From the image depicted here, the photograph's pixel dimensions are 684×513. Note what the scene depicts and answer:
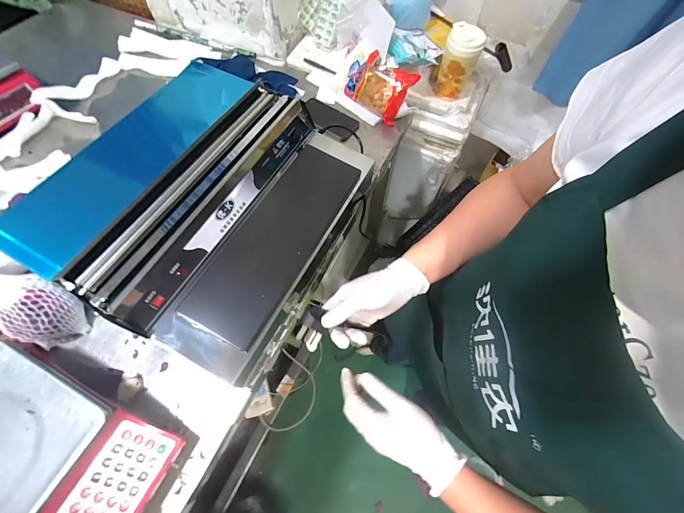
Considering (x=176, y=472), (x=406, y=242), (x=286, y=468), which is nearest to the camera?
(x=176, y=472)

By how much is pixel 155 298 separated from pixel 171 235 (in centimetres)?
9.8

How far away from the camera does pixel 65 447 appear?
378 mm

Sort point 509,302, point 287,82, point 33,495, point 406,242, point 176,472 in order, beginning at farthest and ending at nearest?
1. point 406,242
2. point 287,82
3. point 176,472
4. point 33,495
5. point 509,302

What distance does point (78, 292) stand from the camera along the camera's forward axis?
1.347 feet

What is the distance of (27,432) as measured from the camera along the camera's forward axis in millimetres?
385

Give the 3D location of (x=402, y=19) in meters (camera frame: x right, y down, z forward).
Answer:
(0.153, -0.599, 0.763)

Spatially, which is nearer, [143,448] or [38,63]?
[143,448]

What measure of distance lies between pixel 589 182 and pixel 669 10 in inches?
36.71

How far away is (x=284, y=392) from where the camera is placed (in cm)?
103.0

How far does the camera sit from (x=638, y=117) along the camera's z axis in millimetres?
204

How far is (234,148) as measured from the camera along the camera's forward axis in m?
0.53

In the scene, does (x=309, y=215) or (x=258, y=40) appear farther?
(x=258, y=40)

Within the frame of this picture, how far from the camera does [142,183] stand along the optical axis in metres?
0.60

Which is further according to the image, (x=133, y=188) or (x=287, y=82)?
(x=287, y=82)

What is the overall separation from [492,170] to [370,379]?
961 mm

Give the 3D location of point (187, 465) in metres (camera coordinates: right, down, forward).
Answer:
(-0.234, 0.318, 0.459)

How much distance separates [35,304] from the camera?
0.48 metres

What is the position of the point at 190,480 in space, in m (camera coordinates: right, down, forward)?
(-0.228, 0.337, 0.453)

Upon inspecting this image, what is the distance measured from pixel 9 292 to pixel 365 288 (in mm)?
568

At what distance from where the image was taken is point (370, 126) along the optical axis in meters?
0.77

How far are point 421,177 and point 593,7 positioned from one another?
0.57 metres

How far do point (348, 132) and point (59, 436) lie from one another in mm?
740
